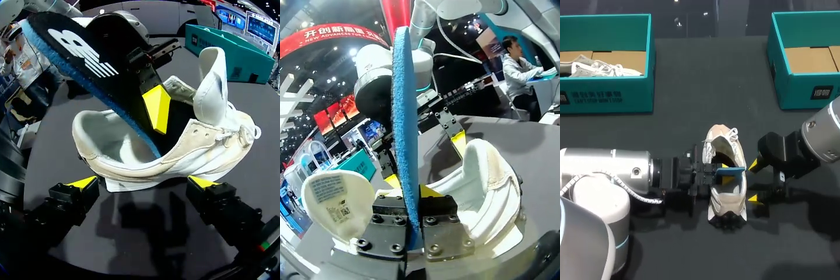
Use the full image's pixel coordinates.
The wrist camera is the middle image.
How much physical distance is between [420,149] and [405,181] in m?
0.53

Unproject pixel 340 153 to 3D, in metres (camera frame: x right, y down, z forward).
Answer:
(-3.872, 0.675, 5.100)

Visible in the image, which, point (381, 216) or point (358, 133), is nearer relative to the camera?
point (381, 216)

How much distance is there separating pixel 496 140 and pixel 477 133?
10.6 centimetres

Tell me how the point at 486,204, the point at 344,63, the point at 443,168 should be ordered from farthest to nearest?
the point at 344,63
the point at 443,168
the point at 486,204

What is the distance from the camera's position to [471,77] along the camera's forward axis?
7.328 feet

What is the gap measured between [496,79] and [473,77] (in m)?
2.89

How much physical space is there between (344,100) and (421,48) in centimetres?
655.3

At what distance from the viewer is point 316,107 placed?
4863mm

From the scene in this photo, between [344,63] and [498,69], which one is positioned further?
[344,63]

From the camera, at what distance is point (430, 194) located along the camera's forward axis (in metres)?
0.10

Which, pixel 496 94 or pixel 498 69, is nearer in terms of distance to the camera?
pixel 496 94

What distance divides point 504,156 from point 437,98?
0.19m

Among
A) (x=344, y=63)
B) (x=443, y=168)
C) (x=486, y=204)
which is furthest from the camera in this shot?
(x=344, y=63)

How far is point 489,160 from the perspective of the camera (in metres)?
0.08

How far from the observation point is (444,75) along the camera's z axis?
223.1cm

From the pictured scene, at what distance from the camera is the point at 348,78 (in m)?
5.03

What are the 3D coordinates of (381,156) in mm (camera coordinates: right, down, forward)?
(-60, 26, 184)

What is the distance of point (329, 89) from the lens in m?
4.94

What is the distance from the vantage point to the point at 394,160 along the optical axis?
18.5 centimetres

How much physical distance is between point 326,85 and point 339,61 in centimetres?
162.7

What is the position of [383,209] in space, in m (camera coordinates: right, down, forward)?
(-0.026, 0.049, 0.074)

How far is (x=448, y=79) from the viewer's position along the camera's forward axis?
7.381 feet
